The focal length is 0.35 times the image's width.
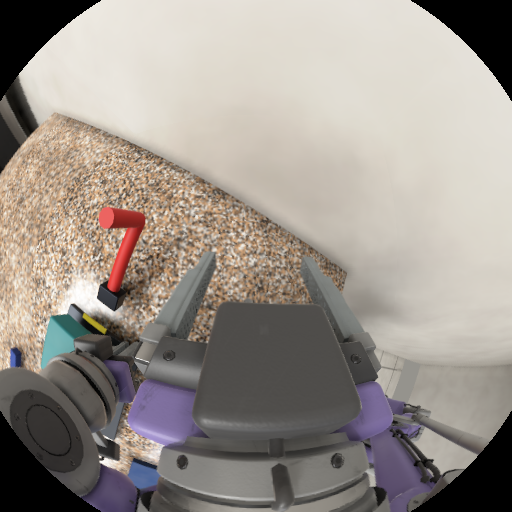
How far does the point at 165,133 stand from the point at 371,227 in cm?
42.6

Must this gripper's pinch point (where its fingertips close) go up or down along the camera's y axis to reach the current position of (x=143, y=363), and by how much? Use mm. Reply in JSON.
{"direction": "down", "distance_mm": 38}

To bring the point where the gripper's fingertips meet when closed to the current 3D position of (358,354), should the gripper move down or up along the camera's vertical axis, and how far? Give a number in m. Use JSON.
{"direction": "down", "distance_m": 0.032}

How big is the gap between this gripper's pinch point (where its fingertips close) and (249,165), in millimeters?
193

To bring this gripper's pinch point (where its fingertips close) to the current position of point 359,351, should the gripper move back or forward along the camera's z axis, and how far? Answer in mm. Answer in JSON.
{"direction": "back", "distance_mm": 113}

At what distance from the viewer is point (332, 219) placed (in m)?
0.309

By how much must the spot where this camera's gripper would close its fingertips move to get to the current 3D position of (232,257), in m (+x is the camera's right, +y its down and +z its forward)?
(-0.048, -0.003, 0.178)

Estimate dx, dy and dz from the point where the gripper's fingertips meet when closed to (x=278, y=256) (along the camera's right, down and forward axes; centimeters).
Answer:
(4.5, -0.5, 21.6)

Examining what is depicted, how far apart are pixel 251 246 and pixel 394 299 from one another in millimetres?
502

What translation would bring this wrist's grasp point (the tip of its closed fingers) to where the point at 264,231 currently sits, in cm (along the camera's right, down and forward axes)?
(1.5, -5.8, 21.6)

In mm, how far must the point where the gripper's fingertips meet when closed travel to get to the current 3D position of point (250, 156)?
189

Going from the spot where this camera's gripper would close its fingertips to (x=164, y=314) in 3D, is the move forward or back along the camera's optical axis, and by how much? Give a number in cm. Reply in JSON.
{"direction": "back", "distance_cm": 8.6}

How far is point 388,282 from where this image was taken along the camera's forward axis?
0.396 m

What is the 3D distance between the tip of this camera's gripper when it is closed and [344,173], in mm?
178

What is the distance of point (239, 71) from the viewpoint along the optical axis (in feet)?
0.434

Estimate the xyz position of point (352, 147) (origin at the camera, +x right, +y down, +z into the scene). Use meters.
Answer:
(0.120, -0.135, 0.174)

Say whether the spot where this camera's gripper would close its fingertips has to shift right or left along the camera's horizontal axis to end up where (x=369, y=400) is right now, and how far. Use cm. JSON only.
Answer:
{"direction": "right", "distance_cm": 3.2}

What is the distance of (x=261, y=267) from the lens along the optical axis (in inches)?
14.34

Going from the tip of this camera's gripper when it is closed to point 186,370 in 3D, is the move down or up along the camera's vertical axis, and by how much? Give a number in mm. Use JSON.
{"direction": "down", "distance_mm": 31}

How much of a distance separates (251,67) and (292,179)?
0.183 metres
